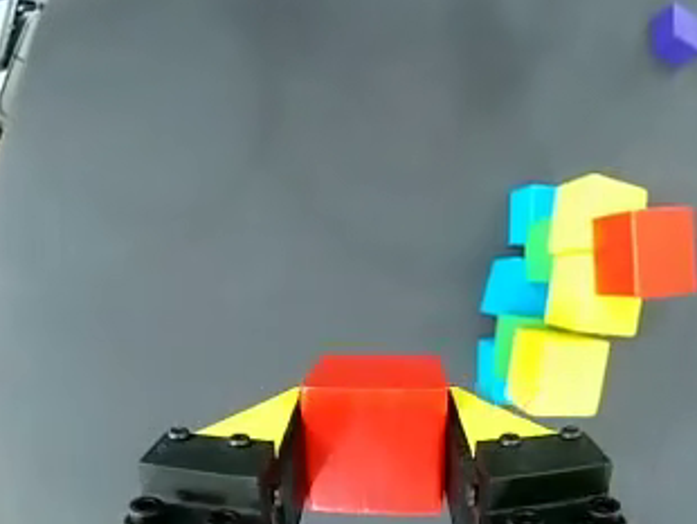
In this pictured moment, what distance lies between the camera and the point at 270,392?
247mm

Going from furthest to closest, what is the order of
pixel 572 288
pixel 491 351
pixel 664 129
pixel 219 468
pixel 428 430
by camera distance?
1. pixel 664 129
2. pixel 491 351
3. pixel 572 288
4. pixel 428 430
5. pixel 219 468

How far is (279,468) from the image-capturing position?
7.6 cm

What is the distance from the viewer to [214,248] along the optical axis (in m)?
0.247

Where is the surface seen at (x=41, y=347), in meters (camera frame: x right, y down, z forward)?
(-0.185, 0.055, 0.241)

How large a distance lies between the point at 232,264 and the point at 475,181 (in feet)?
0.457

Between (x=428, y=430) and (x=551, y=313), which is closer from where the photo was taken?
(x=428, y=430)

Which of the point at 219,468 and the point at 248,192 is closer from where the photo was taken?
the point at 219,468

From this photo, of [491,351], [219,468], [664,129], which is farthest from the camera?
[664,129]

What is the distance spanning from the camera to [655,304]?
0.258 m

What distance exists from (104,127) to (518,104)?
0.802 ft

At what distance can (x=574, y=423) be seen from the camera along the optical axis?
25.4cm

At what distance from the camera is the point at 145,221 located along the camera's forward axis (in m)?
0.245

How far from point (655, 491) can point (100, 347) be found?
37.2 cm

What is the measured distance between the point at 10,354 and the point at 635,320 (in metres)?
0.337

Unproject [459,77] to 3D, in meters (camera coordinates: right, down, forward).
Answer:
(0.063, -0.106, 0.255)

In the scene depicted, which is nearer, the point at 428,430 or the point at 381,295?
the point at 428,430

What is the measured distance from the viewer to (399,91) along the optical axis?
253 millimetres

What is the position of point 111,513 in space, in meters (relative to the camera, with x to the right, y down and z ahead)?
(-0.151, 0.159, 0.241)

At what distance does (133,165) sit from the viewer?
0.245 m

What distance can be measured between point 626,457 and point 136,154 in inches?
14.01

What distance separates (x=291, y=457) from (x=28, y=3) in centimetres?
99.2

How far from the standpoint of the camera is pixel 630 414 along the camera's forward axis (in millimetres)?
256
